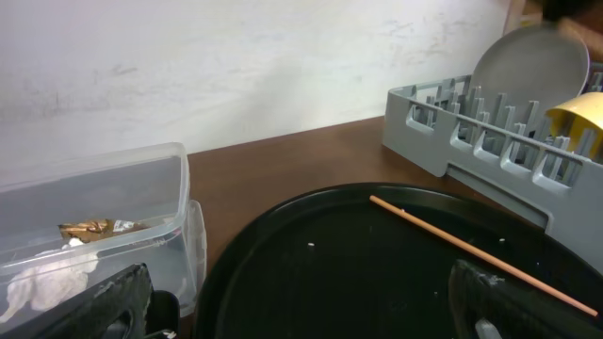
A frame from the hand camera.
[request] How far do I need to slide sideways to line up with the brown-gold crinkled wrapper, in metres? Reply in plain English.
[reply] Should be 0.252 meters to the left.
[request] Along the gripper's forward direction, how far do the fingertips have left to the brown-gold crinkled wrapper, in metres? Reply in plain English.
[reply] The brown-gold crinkled wrapper is 0.228 meters ahead.
